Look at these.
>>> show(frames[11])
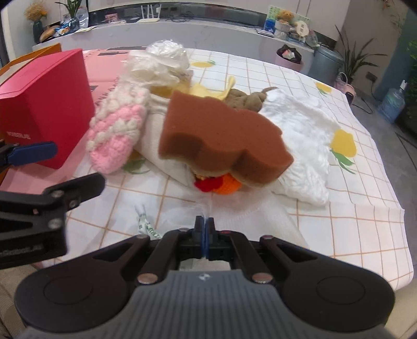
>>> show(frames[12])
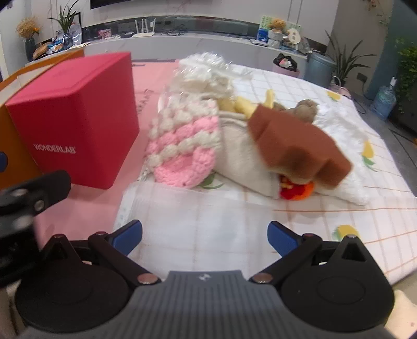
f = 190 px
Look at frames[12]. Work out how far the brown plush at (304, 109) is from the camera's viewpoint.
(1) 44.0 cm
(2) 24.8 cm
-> (2)
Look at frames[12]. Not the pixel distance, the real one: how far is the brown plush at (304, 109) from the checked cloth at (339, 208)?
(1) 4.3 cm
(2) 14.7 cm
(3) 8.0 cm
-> (2)
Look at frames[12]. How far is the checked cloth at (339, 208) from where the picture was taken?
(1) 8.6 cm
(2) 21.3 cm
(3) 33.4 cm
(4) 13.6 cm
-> (2)
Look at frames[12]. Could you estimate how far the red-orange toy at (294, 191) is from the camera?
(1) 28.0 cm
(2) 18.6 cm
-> (2)
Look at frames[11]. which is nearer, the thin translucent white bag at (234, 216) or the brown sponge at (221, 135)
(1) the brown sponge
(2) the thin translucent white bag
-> (1)
